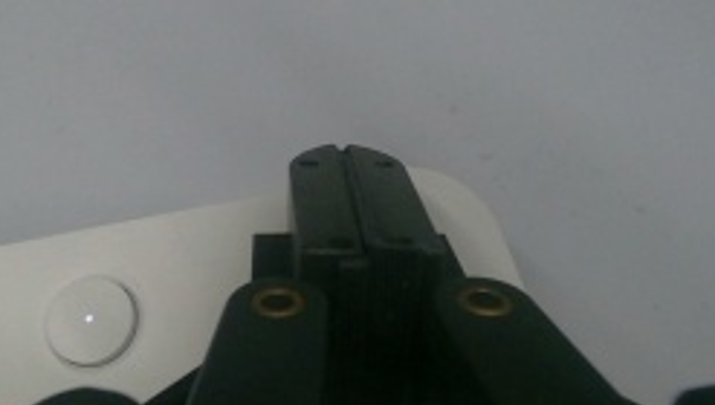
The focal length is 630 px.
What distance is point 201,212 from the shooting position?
0.353 feet

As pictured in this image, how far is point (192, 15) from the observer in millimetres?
158

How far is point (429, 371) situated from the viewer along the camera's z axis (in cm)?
7.4

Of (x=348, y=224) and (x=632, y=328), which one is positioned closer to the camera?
(x=348, y=224)

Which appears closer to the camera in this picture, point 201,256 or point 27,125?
point 201,256

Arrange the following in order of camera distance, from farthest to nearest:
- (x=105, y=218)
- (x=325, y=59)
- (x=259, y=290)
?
(x=325, y=59), (x=105, y=218), (x=259, y=290)

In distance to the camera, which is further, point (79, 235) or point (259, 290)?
point (79, 235)

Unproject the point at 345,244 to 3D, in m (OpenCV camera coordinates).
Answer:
(-0.002, 0.005, 0.077)

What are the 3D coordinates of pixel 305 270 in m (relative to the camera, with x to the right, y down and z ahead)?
(-0.006, 0.008, 0.075)

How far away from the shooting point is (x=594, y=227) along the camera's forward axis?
155 millimetres

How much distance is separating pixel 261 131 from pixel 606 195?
0.083 metres

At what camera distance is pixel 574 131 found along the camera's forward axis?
0.163 meters

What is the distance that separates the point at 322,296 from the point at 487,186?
90mm

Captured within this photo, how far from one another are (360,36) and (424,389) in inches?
4.29

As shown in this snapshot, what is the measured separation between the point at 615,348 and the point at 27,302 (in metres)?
0.120

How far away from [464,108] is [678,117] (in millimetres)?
55

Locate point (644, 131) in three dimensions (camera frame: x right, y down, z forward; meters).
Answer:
(0.070, -0.018, 0.166)

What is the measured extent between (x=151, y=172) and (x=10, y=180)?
0.033 m

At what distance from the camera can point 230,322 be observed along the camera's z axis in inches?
2.67

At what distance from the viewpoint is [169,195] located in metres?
0.140

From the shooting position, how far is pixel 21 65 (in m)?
0.146

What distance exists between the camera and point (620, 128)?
0.543 feet

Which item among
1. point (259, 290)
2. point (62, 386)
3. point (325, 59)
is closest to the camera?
point (259, 290)
